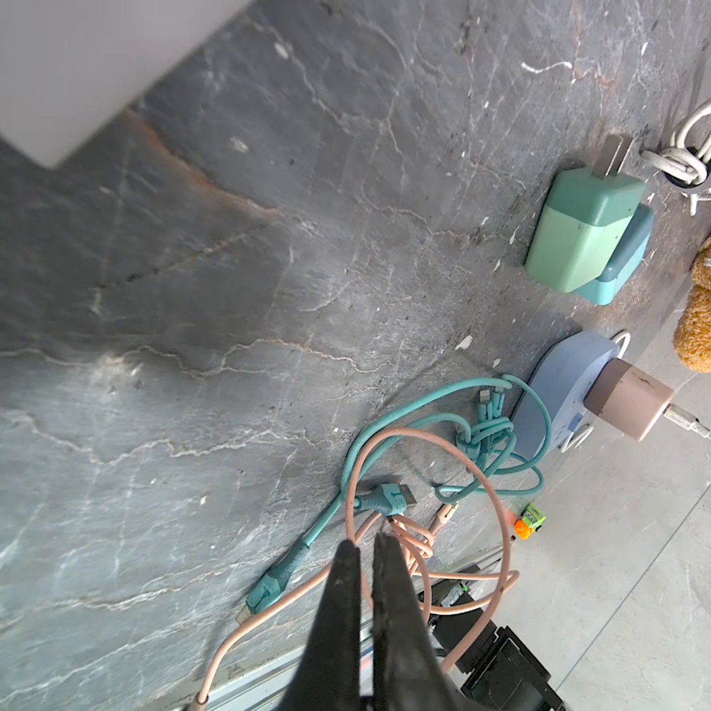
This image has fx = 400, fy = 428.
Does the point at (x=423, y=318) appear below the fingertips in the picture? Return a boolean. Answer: False
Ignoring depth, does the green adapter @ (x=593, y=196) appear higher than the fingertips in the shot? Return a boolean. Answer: True
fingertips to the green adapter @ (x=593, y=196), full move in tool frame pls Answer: 3.6 inches right; 2.5 inches up; 4.3 inches forward
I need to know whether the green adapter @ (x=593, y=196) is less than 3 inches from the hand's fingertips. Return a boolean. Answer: False
